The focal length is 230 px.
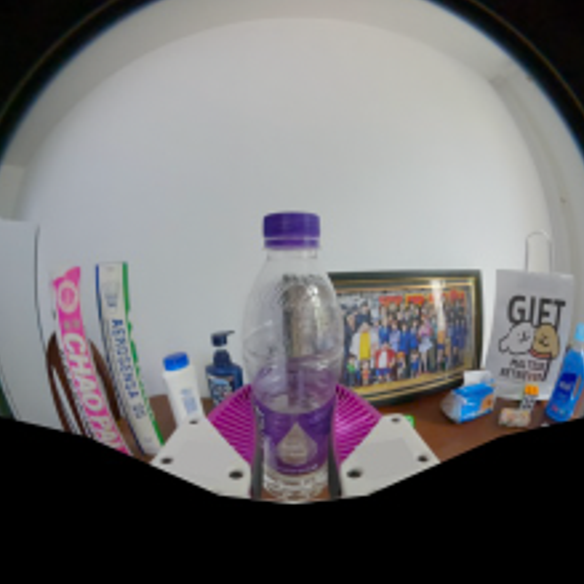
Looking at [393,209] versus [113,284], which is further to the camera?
[393,209]

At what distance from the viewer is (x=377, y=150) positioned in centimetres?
57.2

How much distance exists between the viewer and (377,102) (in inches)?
21.97

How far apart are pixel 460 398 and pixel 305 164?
2.311 ft

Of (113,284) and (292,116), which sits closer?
(113,284)

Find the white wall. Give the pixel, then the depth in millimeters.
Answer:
(289,129), 556 millimeters

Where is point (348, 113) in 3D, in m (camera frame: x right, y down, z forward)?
(0.176, -0.569, 0.559)

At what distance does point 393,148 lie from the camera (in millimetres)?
573

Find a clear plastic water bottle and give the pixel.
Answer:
[294,356]

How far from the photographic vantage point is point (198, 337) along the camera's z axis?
584 millimetres

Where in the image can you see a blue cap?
(177,361)

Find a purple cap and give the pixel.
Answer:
(292, 230)

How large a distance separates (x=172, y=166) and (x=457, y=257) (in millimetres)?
925

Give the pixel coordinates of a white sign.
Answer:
[534, 332]

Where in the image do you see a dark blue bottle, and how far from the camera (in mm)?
(225, 366), 427 mm

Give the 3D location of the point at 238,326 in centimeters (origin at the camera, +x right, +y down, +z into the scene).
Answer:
(-13.8, 8.9, 58.7)

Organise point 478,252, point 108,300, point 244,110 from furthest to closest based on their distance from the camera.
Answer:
point 478,252 → point 244,110 → point 108,300

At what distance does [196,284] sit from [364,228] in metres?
0.467

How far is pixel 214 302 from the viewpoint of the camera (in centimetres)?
58.0

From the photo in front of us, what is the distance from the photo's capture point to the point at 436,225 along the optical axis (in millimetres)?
593

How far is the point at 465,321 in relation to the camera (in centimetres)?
54.1

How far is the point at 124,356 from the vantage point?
1.004ft

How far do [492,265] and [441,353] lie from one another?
1.416 ft
